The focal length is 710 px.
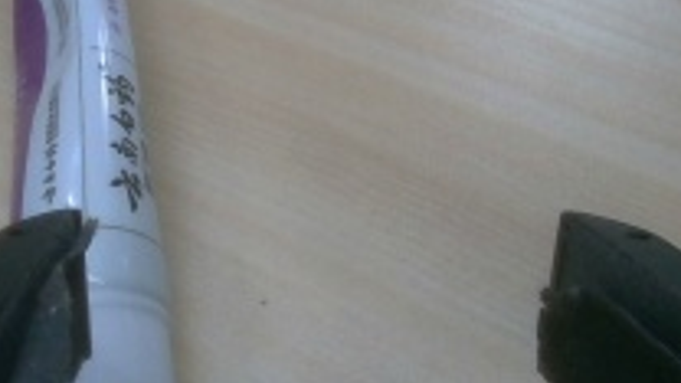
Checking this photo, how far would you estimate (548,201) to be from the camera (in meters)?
0.162

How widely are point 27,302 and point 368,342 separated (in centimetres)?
8.3

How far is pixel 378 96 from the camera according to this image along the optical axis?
17.9cm

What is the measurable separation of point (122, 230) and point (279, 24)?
9.3cm

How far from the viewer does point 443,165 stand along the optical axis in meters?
0.168

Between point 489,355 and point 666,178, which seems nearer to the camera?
point 489,355

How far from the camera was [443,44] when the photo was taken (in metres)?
0.190

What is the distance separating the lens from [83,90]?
138mm

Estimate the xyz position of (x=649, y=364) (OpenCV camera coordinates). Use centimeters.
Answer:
(3.1, 1.8, 7.7)

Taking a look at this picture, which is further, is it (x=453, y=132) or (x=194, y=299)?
(x=453, y=132)

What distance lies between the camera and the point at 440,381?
138 millimetres

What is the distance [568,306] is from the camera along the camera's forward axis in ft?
0.299

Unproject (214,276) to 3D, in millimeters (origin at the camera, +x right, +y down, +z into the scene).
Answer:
(-27, 18, 149)

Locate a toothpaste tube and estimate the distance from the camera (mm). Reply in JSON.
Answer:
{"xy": [83, 142], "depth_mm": 129}

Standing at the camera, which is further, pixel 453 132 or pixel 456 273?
pixel 453 132

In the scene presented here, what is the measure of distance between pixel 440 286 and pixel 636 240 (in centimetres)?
6.6

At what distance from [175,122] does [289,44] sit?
3.9 centimetres

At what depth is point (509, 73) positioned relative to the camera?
18.5 centimetres
